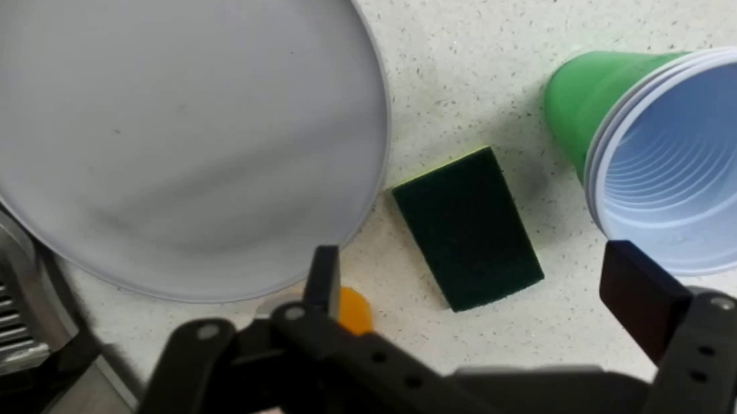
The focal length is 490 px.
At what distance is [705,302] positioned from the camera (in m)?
0.11

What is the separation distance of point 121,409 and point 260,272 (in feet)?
0.53

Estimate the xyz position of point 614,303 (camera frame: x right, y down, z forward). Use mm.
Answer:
(76, 30, 150)

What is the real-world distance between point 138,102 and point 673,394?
31.8cm

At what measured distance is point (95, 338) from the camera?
1.307ft

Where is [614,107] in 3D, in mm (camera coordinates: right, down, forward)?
(100, -40, 198)

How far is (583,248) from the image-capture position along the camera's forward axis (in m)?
0.35

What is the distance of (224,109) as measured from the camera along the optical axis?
0.31 meters

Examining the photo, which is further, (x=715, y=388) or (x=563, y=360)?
(x=563, y=360)

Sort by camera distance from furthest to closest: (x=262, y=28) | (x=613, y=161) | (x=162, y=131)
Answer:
(x=162, y=131) → (x=262, y=28) → (x=613, y=161)

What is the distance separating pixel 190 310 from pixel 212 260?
58mm

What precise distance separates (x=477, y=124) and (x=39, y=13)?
266 mm

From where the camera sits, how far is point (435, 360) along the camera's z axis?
0.40 metres

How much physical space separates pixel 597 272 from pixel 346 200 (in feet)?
0.63

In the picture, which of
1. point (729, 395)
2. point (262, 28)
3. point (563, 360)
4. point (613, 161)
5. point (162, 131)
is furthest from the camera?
point (563, 360)

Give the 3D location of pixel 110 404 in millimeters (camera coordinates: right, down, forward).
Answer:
(-197, 152, 379)

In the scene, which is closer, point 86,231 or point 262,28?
point 262,28

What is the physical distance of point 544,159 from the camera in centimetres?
32.5

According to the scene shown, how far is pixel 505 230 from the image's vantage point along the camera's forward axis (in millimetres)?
327

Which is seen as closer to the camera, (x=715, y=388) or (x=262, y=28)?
(x=715, y=388)

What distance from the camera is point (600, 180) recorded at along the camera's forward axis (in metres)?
0.19

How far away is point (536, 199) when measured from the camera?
337mm

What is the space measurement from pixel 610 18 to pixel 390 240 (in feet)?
0.65
